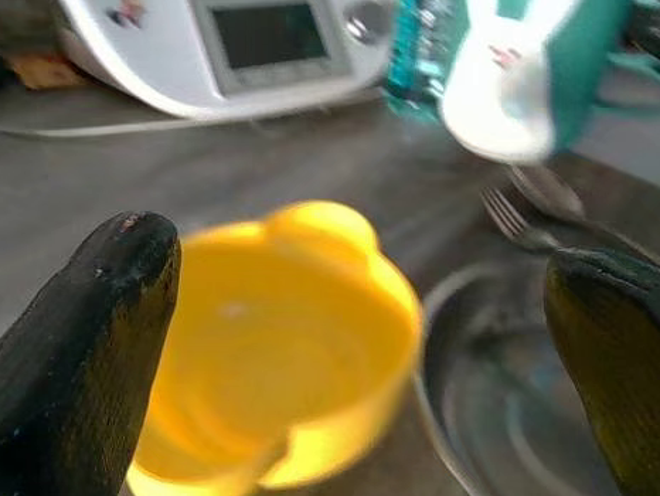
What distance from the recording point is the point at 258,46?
1.418ft

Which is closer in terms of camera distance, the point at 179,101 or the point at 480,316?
the point at 480,316

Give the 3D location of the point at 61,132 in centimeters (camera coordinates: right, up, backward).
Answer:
(-19.3, 8.3, -40.5)

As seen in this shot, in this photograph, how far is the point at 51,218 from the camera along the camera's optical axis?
32.4 centimetres

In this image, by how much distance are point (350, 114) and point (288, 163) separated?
0.344 ft

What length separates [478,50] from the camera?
260 millimetres

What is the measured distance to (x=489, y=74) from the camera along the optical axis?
0.261 m

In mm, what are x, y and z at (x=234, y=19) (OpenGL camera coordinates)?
(-73, 175, -427)

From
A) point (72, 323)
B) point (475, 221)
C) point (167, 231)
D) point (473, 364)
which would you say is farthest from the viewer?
point (475, 221)

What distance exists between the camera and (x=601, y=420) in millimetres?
86

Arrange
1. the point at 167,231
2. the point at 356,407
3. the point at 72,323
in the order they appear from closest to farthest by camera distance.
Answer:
the point at 72,323, the point at 167,231, the point at 356,407

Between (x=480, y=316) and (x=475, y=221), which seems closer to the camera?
(x=480, y=316)

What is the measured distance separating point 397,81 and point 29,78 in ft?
1.020

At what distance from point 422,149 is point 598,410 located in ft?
1.198

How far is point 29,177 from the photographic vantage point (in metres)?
0.358

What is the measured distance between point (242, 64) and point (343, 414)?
32.6 cm

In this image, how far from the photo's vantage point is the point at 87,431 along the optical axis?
0.066 meters

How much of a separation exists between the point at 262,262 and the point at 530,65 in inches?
5.75

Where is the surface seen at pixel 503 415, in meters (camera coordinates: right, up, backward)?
(0.067, -0.065, -0.225)

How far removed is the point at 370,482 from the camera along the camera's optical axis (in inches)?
8.17

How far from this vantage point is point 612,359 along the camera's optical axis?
82 mm

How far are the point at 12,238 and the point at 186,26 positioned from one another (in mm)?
197

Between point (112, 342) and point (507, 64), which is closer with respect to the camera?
point (112, 342)
